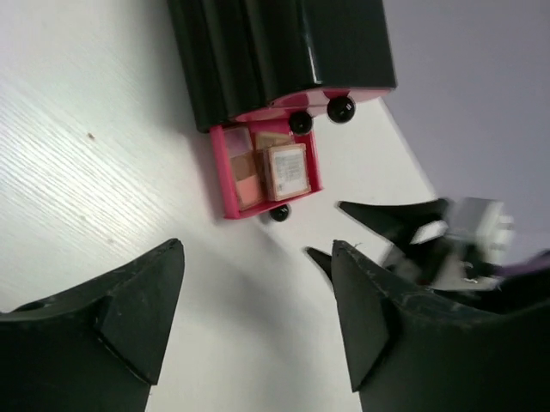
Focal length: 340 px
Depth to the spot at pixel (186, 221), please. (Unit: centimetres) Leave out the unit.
39.4
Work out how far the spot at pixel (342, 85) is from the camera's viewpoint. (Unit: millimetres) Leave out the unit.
311
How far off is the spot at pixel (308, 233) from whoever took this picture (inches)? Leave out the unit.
21.4
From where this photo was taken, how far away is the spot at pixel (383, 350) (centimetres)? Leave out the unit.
7.9
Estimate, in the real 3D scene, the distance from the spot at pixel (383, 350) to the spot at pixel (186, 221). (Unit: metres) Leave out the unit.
0.339
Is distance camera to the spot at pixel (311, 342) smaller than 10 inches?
no
